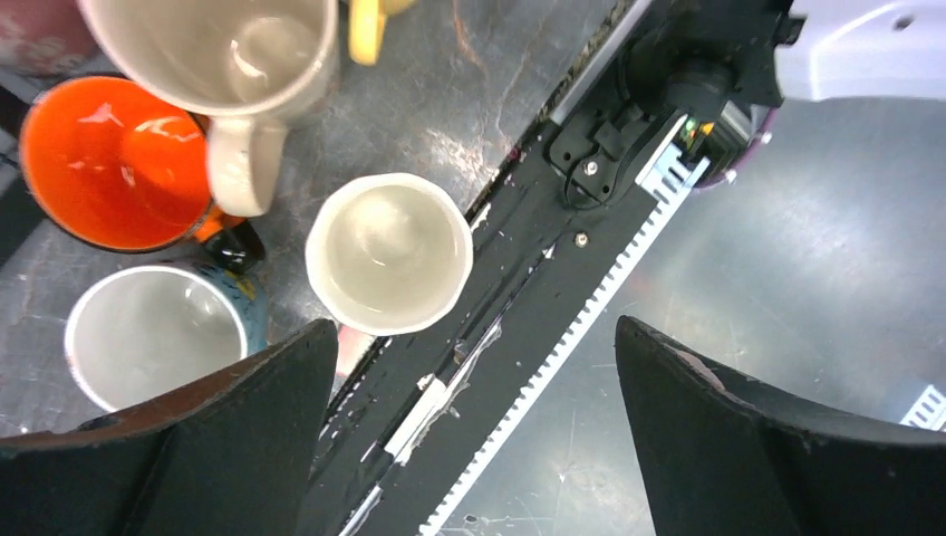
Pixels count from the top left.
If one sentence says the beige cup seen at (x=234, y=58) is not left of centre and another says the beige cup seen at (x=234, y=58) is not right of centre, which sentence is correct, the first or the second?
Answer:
the second
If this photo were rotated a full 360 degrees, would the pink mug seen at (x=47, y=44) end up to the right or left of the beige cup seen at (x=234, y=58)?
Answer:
left
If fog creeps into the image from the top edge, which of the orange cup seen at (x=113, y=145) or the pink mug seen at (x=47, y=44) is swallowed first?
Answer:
the pink mug
